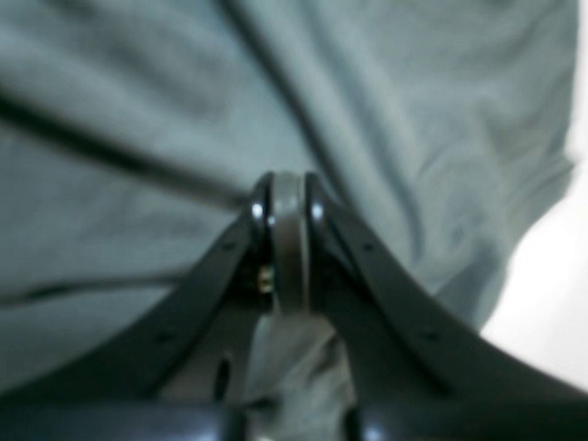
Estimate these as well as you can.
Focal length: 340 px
closer to camera: point [450, 339] or point [101, 206]?
[A] point [450, 339] [B] point [101, 206]
Answer: A
Find the depth of point [426, 367].
[A] 92 mm [B] 51 mm [C] 300 mm [D] 167 mm
Answer: B
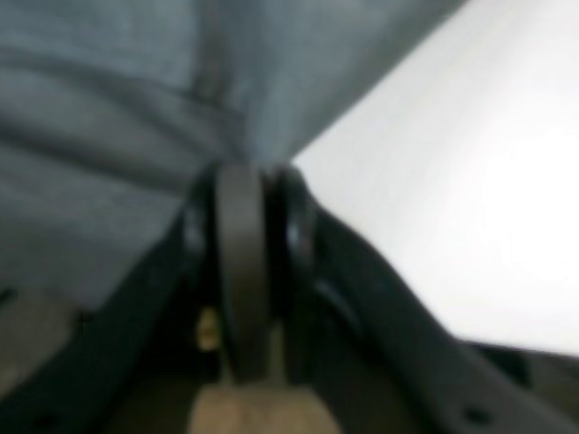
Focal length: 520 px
closer to camera: point [379, 214] or point [254, 249]?
[A] point [254, 249] [B] point [379, 214]
Answer: A
Find the depth of point [457, 230].
[A] 240 mm [B] 135 mm [C] 76 mm [D] 428 mm
Answer: B
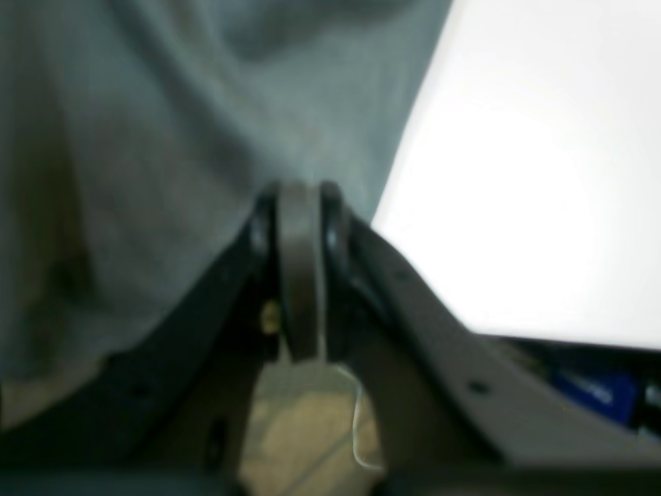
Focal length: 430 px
closer to camera: point [616, 183] or point [386, 111]?
[A] point [616, 183] [B] point [386, 111]
Answer: B
Find the depth of point [12, 110].
[A] 83 mm [B] 126 mm [C] 55 mm [D] 37 mm
Answer: B
